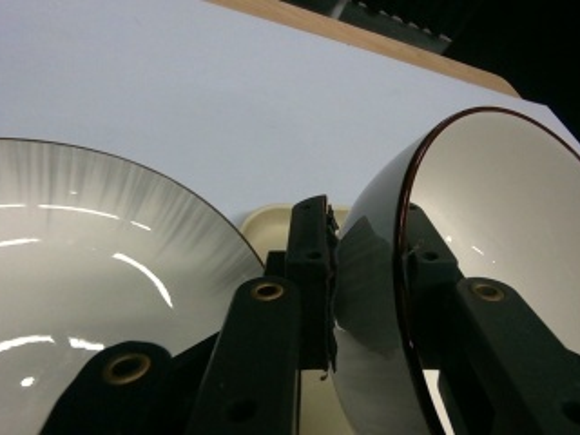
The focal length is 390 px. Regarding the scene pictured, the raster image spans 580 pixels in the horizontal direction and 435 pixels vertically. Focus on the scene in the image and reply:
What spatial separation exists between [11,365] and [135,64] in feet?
0.648

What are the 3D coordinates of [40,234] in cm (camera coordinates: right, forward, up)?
(-10.4, 17.1, -0.7)

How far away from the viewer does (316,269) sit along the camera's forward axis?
0.262 feet

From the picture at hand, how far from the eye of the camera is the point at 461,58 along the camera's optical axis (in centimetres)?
147.0

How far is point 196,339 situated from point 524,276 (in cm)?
14.9

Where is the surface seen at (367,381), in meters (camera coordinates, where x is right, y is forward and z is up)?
(0.017, 0.083, -0.035)

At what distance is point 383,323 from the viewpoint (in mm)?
78

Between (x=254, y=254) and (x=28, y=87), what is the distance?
0.525 ft

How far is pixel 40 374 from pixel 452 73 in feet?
1.988

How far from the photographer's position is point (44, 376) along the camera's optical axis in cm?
14.7

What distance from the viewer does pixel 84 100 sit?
0.233 m

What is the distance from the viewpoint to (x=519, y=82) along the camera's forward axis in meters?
1.214

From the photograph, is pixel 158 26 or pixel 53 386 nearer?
pixel 53 386

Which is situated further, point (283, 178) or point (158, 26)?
point (158, 26)

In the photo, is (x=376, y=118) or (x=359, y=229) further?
(x=376, y=118)

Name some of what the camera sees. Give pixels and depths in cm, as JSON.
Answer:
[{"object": "white plate", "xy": [42, 272], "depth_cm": 16.5}, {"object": "bowl", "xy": [513, 236], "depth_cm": 17.3}]

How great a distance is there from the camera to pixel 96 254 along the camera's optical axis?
17.6cm

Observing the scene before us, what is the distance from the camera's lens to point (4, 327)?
15.1cm
